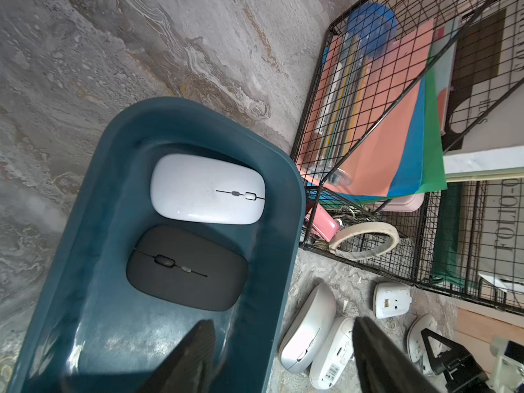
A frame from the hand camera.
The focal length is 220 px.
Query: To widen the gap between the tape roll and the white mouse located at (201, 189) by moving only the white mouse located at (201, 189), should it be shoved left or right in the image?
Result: left
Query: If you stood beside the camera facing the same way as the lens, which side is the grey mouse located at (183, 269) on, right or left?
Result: left
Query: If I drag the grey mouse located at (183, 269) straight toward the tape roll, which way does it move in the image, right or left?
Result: right
